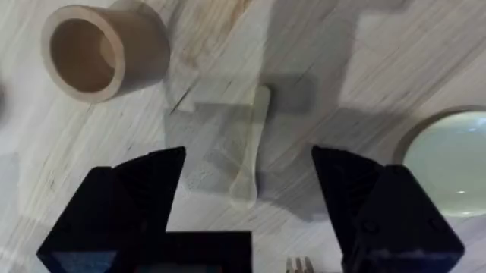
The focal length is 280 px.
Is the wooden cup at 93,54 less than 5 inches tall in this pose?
Yep.

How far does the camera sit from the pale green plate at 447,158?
7.7 inches.

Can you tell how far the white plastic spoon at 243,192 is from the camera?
9.4 inches.

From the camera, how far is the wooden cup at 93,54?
8.2 inches.

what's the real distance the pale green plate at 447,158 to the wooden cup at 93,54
10.6 inches.

